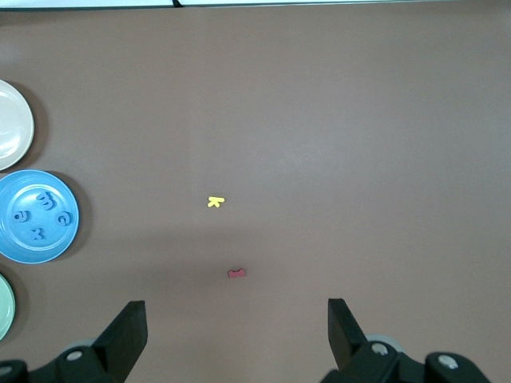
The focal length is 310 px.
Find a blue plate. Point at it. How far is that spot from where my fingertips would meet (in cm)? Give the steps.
Where the fingertips would meet: pixel (236, 305), depth ≈ 16.4 cm
Blue plate: pixel (40, 217), depth ≈ 66.3 cm
Forward = object depth − fingertip depth = 66.3 − 16.4 = 49.9 cm
Right of the fingertips ≈ -45.9 cm
Down from the fingertips ≈ -0.6 cm
Distance = √(forward² + right² + down²) = √(49.9² + (-45.9)² + (-0.6)²) = 67.8 cm
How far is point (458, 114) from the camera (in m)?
0.667
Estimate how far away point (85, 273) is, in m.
0.674
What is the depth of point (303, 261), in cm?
67.6
